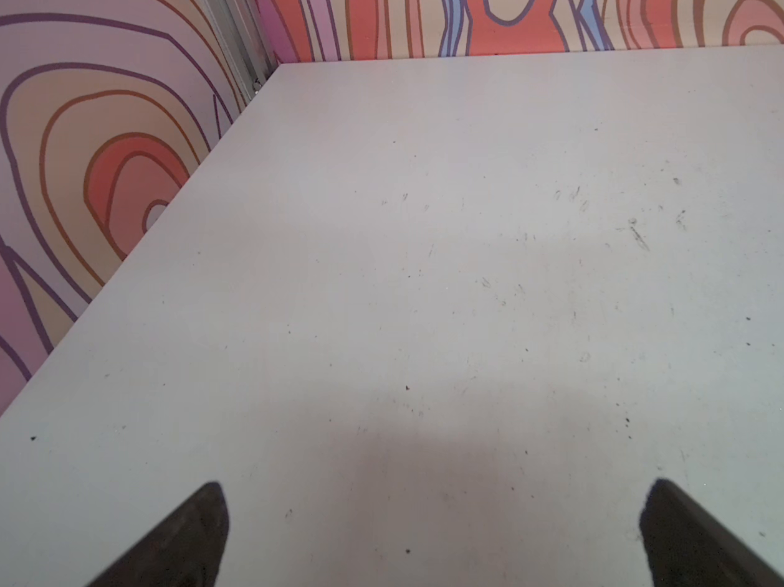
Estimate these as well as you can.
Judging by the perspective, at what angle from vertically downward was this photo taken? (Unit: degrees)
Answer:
about 41 degrees
